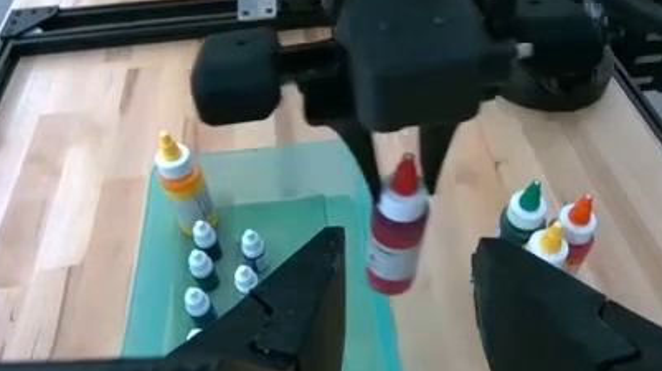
(1) Is the orange-tipped bottle seen at (578,218) or the yellow-tipped bottle seen at (182,178) located farther from the gripper's fingertips?
[A] the orange-tipped bottle [B] the yellow-tipped bottle
Solution: B
(2) To bring the red-tipped bottle seen at (398,218) to the yellow-tipped bottle seen at (182,178), should the robot move it toward the left or the right side of the image?
[A] left [B] right
Solution: A
(3) If the gripper were moved 4.7 inches forward, would its fingertips pass beyond the red-tipped bottle seen at (398,218)?
[A] No [B] Yes
Solution: A
